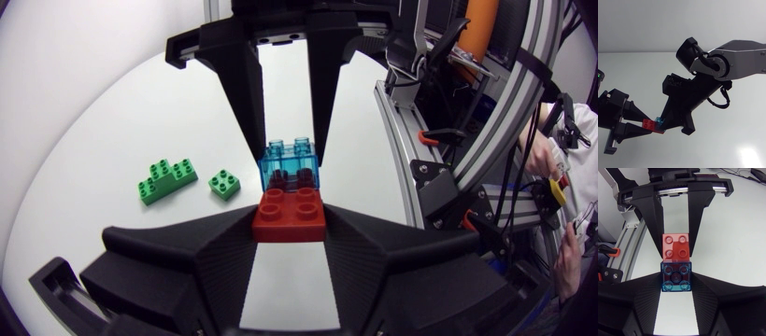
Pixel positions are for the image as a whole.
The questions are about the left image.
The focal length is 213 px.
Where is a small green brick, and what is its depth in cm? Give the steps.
Position in the image: (222, 183)
Edges: (215, 175), (234, 194)
Span in pixels = sqrt((234 - 215)**2 + (194 - 175)**2) = 27 px
Real span ~ 3.7 cm
Distance = focal length * real span / span in pixels = 213 * 3.7 / 27 = 29.2 cm
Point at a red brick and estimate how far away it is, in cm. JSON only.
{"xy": [291, 214], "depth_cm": 9.3}
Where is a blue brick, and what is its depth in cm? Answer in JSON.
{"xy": [288, 166], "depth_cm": 11.8}
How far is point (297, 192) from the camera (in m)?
0.10
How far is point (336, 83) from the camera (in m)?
0.11
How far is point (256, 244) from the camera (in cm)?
9.5
